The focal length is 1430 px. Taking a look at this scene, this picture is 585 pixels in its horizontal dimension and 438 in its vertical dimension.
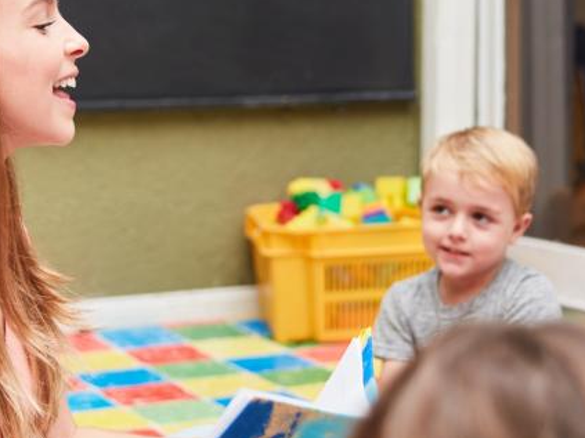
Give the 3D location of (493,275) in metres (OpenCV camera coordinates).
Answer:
(0.36, 0.10, 2.54)

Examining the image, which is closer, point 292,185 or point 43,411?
point 43,411

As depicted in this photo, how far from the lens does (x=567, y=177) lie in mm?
3729

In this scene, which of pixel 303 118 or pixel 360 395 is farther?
pixel 303 118

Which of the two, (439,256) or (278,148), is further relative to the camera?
(278,148)

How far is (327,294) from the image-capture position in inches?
139

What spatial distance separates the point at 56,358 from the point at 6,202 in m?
0.21

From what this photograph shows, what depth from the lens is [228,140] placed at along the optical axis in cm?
381

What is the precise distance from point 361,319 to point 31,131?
2.16 meters

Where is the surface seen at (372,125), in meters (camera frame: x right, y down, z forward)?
(0.22, -0.26, 3.96)

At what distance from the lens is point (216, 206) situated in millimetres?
3846

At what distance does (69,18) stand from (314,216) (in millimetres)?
777

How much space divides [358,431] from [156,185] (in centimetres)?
305

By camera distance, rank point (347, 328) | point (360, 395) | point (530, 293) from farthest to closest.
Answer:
point (347, 328)
point (530, 293)
point (360, 395)

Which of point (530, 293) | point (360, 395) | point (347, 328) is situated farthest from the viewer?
point (347, 328)

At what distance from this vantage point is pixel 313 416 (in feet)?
3.45

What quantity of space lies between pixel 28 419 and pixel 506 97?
2555mm

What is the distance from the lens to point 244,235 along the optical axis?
153 inches

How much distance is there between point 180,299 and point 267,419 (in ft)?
9.18

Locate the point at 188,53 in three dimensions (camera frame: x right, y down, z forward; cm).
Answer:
(-27, -43, 369)

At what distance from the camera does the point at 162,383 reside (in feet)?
10.3

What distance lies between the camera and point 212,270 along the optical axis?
3867 millimetres

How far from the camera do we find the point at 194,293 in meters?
3.84
